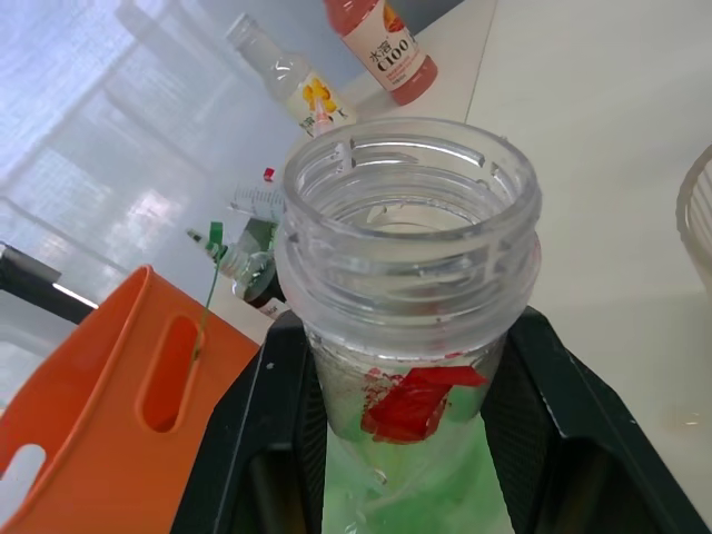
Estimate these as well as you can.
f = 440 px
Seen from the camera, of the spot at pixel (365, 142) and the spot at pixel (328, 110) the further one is the spot at pixel (328, 110).
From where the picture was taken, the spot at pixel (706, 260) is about 10.1 centimetres away.
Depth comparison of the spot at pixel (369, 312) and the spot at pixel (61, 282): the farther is the spot at pixel (61, 282).
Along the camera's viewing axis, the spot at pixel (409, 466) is 8.0 centimetres out.
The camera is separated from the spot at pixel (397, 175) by 7.7 centimetres.
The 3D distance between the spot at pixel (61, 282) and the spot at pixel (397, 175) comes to 69.4 centimetres.
